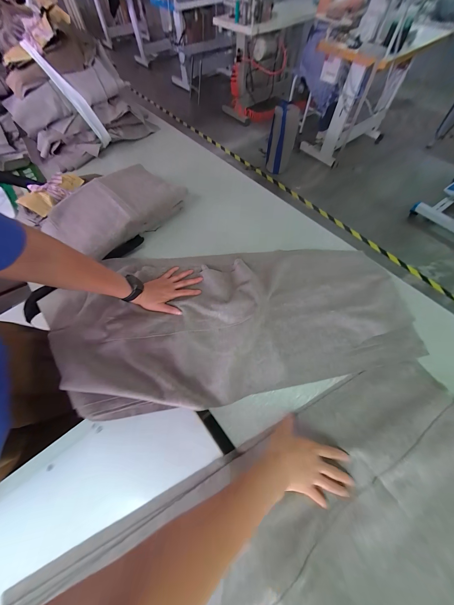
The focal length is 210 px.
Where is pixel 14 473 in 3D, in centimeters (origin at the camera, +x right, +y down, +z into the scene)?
(-40.1, 32.4, 39.5)

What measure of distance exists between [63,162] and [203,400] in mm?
1050

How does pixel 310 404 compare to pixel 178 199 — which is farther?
pixel 178 199

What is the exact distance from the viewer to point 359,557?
0.321 m

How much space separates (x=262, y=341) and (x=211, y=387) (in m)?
0.151

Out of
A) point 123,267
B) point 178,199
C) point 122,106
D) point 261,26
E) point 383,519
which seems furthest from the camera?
point 261,26

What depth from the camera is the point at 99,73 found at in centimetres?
73.4

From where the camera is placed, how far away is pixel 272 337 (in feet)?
1.622

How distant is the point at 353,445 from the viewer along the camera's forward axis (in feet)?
1.269

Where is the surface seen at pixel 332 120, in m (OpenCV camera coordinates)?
(1.012, -1.747, 2.009)

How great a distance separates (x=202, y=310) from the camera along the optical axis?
1.691ft

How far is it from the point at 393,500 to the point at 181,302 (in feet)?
1.799

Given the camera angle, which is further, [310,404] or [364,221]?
[364,221]

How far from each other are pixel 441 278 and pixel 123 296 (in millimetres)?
2052

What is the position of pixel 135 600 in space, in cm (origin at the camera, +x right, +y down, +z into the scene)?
(-7.3, 24.0, 16.8)

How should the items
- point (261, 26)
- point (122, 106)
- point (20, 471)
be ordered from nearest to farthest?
point (20, 471) → point (122, 106) → point (261, 26)

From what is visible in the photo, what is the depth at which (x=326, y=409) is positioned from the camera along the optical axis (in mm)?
431

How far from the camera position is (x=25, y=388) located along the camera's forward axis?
48.5 cm

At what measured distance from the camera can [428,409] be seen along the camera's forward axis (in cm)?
40.6

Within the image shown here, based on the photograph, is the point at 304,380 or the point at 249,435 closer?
the point at 249,435

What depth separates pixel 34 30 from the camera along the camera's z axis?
0.652m

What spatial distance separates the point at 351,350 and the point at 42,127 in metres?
1.257

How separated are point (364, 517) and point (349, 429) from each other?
0.125 metres
